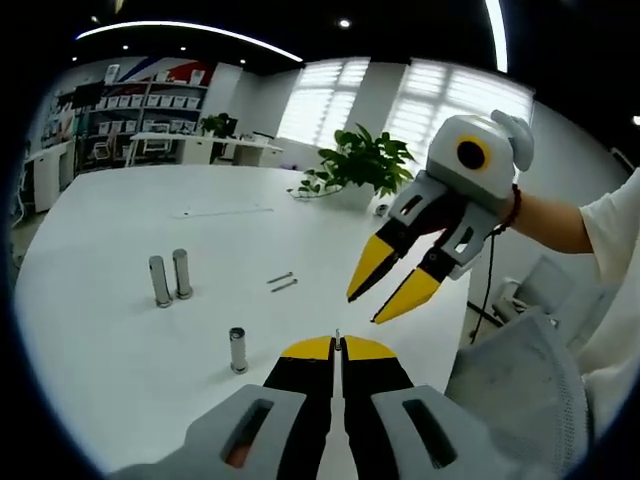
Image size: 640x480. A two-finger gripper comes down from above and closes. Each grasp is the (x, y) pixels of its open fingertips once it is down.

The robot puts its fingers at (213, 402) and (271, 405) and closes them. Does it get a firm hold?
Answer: No

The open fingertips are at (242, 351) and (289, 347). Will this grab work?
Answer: No

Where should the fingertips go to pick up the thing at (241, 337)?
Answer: [[220, 371], [254, 333]]

